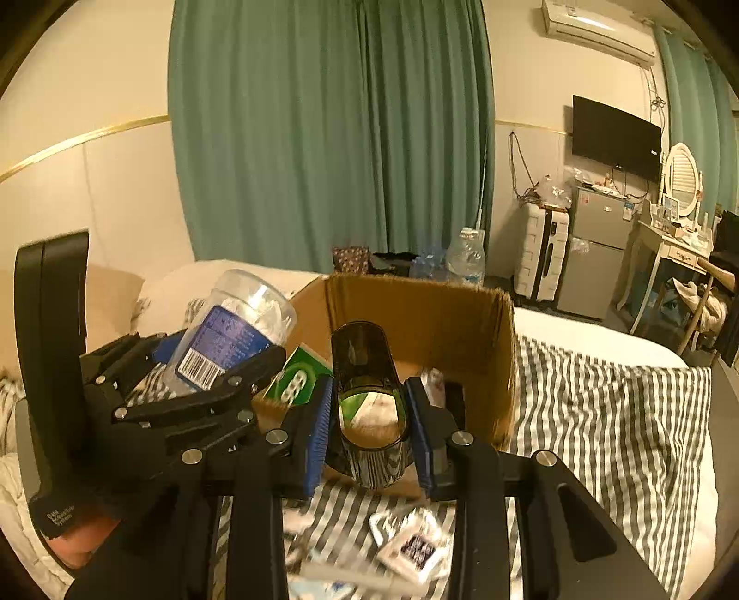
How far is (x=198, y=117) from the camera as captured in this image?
2.385ft

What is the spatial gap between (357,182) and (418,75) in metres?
0.968

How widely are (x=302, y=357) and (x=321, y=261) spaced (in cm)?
136.8

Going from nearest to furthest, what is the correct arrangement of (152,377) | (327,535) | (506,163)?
(327,535) → (152,377) → (506,163)

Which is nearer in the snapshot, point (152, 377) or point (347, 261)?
point (152, 377)

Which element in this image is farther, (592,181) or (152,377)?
(592,181)

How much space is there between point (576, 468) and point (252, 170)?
1374 mm

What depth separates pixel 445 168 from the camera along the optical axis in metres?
1.840

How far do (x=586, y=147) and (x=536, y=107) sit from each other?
0.417m

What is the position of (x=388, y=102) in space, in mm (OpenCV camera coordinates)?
(140, -1536, 1704)

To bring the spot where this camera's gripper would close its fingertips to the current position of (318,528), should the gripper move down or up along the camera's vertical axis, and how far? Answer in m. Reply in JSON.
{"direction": "down", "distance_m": 0.204}

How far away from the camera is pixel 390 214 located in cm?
217.7

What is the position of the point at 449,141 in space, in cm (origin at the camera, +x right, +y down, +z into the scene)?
(56.8, -119.7, 170.9)

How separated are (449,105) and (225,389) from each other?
2160 millimetres

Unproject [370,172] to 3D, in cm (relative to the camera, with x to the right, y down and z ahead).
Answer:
(1.0, -105.4, 201.6)

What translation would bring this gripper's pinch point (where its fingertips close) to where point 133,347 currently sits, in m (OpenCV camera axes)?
(-0.155, -0.012, 0.009)

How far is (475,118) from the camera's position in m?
1.525

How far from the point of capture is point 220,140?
855 millimetres

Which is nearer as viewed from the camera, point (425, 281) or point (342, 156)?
point (425, 281)

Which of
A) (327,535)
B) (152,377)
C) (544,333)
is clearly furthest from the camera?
(544,333)

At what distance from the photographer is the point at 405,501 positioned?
257 millimetres

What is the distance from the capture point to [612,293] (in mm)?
1289

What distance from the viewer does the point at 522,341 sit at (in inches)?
17.00

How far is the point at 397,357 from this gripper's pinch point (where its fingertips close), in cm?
31.4

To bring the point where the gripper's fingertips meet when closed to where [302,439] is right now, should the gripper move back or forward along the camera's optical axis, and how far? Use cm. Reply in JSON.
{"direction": "back", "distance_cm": 5.3}

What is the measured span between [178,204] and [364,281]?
0.802 metres

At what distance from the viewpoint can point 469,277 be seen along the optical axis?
1.584m
